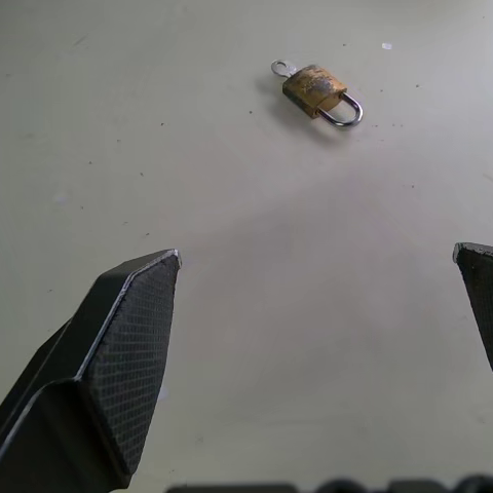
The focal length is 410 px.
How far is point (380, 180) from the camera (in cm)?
19.8
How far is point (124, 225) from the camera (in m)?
0.172
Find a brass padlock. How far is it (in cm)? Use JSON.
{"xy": [311, 87], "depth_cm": 20.9}
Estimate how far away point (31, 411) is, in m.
0.053
